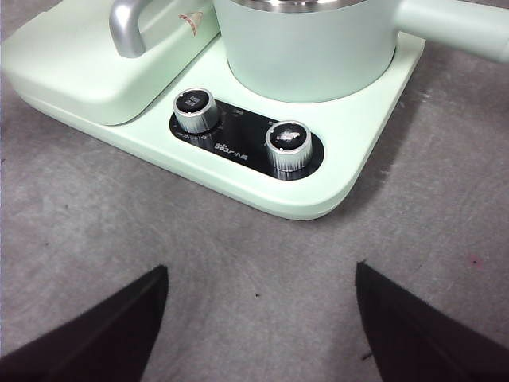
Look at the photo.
Input: How far sideways must you move the gripper to be aligned with the pot at (306,48)? Use centimeters. Round it. Return JSON. Positive means left.
Output: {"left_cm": -3}
Input: Going by the picture from the wrist, should the gripper shift up or shift down to point at the pot at (306,48)? Return JSON.
Output: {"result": "up"}
Input: Given the gripper's current pointing direction, how far ahead of the fingertips is the pot at (306,48)? Use centimeters. Round it. Return JSON.
Output: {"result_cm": 17}
